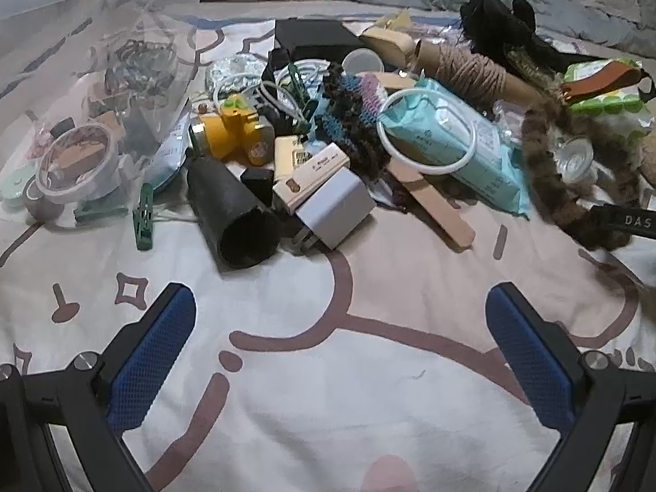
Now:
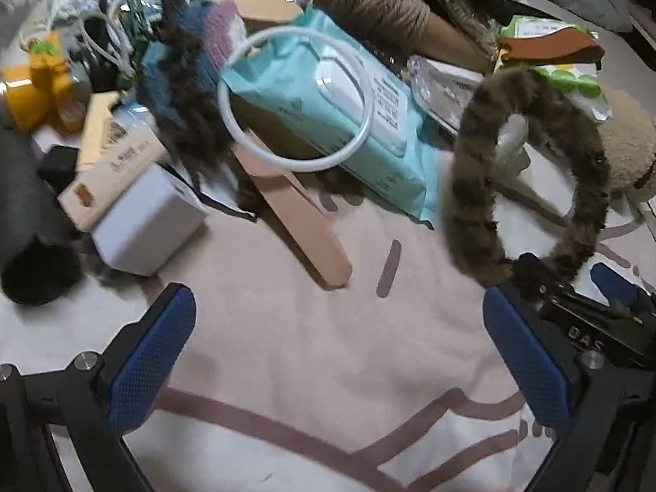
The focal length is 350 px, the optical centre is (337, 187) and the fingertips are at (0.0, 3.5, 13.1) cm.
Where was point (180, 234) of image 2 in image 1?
[358, 215]
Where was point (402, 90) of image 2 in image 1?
[494, 129]
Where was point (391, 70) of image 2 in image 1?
[485, 117]
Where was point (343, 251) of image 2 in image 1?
[468, 226]
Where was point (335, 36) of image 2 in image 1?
[444, 93]
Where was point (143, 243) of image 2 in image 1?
[336, 216]
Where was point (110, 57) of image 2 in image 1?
[287, 112]
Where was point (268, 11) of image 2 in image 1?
[393, 82]
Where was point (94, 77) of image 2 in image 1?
[276, 125]
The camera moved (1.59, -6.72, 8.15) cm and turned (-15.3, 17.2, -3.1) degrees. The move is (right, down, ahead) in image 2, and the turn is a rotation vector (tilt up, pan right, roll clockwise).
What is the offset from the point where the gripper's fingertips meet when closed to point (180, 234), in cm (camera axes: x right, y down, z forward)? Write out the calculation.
In image 1: (358, 215)
Lens distortion: large, but it mostly cancels out here
Without the rotation = (358, 215) rotated by (15.3, -17.2, 3.1) degrees = (251, 118)
Disparity in y = 118 - 234 = -116 px
Pixels from centre = 118 - 187 = -69 px
Depth = (focal length * move down - pixels from centre * move ahead) / disparity = (350 * (-6.72) - (-69) * 8.15) / (-116) = (-2352 - (-562.35)) / (-116) = -1789.65 / (-116) = 15.4 cm
Right of the camera: about -7.5 cm
Down from the camera: about 2.2 cm
Offset = (right, down, depth) - fingertips = (-7.5, 2.2, 15.4) - (0.0, 3.5, 13.1) = (-7.5, -1.3, 2.3) cm
Would the fingertips close on that exact spot? no
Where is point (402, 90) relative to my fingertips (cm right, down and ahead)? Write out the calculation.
In image 1: (494, 129)
Lens distortion: large, but it mostly cancels out here
Without the rotation = (494, 129) rotated by (15.3, -17.2, 3.1) degrees = (392, 41)
Disparity in y = 41 - 90 = -49 px
Pixels from centre = 41 - 187 = -146 px
Depth = (focal length * move down - pixels from centre * move ahead) / disparity = (350 * (-6.72) - (-146) * 8.15) / (-49) = (-2352 - (-1189.9)) / (-49) = -1162.1 / (-49) = 23.7 cm
Right of the camera: about 4.6 cm
Down from the camera: about -6.9 cm
Offset = (right, down, depth) - fingertips = (4.6, -6.9, 23.7) - (0.0, 3.5, 13.1) = (4.6, -10.4, 10.6) cm
Would the fingertips close on that exact spot? no
